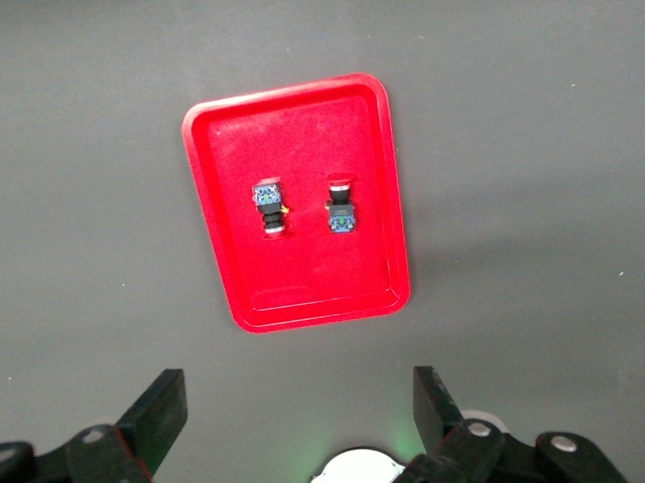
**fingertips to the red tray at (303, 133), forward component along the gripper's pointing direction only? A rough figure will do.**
0.37 m

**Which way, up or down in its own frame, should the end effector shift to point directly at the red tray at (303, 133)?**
up

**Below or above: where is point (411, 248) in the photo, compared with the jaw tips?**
above

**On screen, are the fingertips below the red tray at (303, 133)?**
yes

